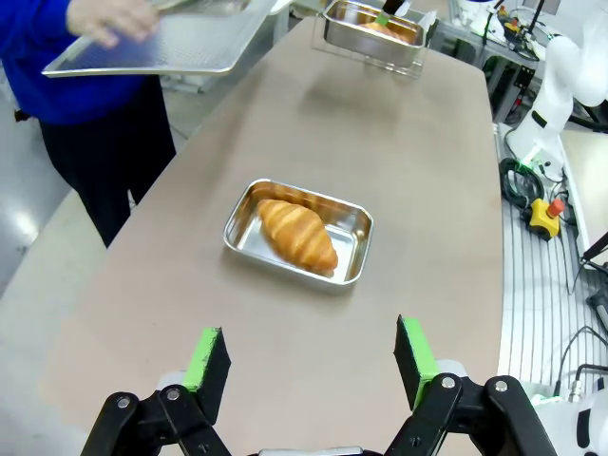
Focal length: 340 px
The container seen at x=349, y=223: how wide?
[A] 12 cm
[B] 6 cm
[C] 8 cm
A
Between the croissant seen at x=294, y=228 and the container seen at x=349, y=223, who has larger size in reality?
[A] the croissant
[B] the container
B
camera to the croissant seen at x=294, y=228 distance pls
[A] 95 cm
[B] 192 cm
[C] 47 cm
C
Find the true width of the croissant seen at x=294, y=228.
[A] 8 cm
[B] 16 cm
A
